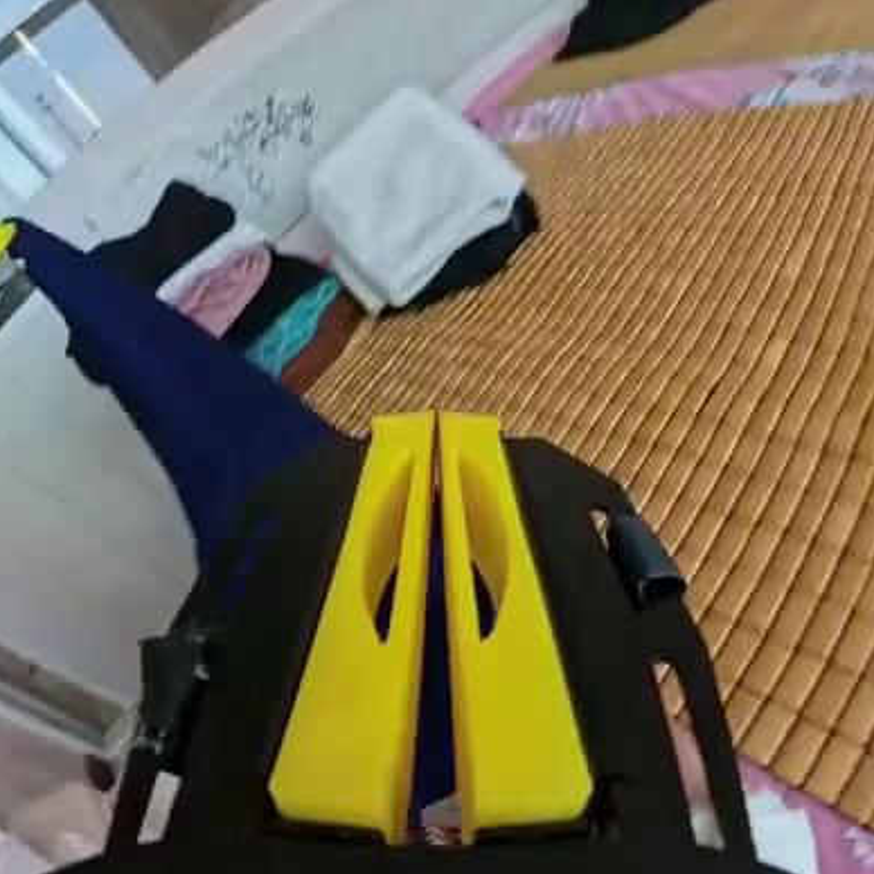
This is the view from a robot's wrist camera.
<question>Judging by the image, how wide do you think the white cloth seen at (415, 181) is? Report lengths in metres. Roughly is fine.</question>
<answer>I'd put it at 0.26 metres.</answer>
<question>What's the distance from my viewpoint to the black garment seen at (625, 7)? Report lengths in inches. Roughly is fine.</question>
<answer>Somewhere near 51 inches.</answer>
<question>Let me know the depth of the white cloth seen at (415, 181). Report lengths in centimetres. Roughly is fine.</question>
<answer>The white cloth seen at (415, 181) sits about 84 centimetres away.</answer>
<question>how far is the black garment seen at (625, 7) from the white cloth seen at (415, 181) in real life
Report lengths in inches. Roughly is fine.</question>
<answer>They're about 37 inches apart.</answer>
